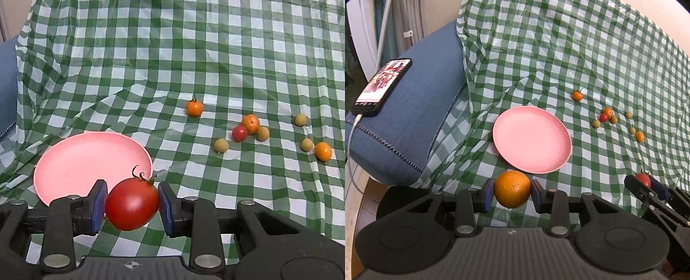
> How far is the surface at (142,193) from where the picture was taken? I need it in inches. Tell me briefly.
Close to 5.1 inches.
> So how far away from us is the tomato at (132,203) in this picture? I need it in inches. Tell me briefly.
4.9 inches or so.
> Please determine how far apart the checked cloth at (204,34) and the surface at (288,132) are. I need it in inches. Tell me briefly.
Looks like 12.6 inches.
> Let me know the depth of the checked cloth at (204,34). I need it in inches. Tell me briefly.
I'd estimate 24.5 inches.
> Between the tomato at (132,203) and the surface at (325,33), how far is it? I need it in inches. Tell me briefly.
Roughly 28.3 inches.
